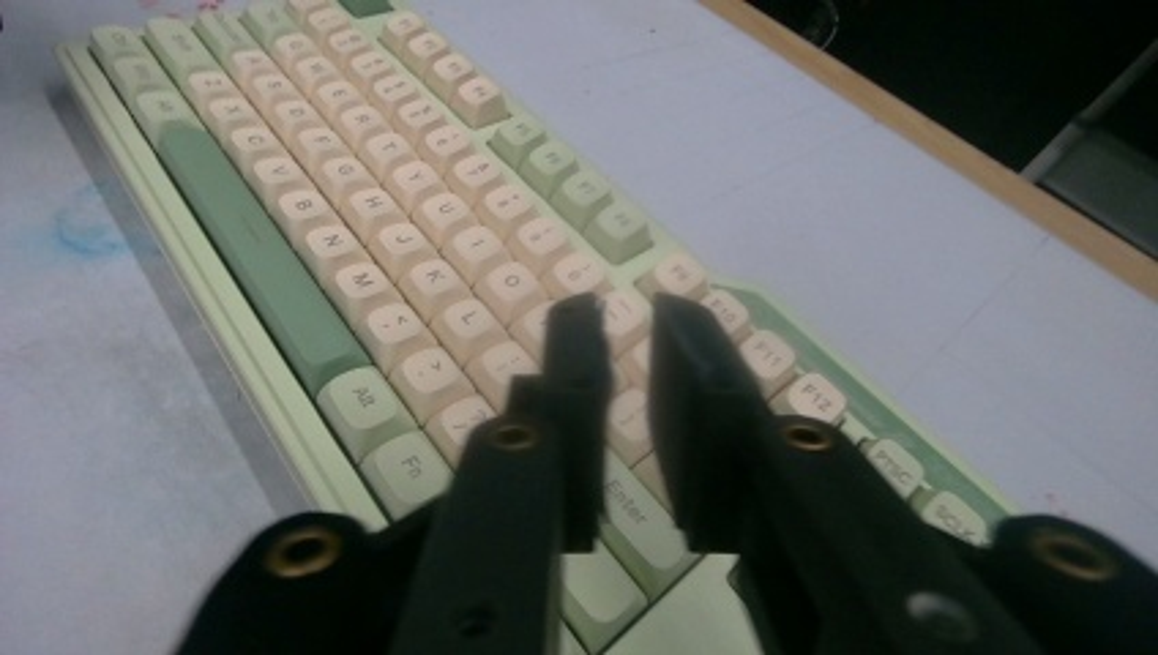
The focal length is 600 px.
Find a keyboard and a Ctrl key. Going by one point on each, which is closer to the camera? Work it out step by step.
Keyboard: pixel (380, 214), depth ≈ 19.3 cm
Ctrl key: pixel (402, 468), depth ≈ 14.4 cm
Compare the depths: 14.4 < 19.3
Answer: Ctrl key
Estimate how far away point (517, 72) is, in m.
0.33
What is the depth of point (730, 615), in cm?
14.1
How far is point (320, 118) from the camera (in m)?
0.22
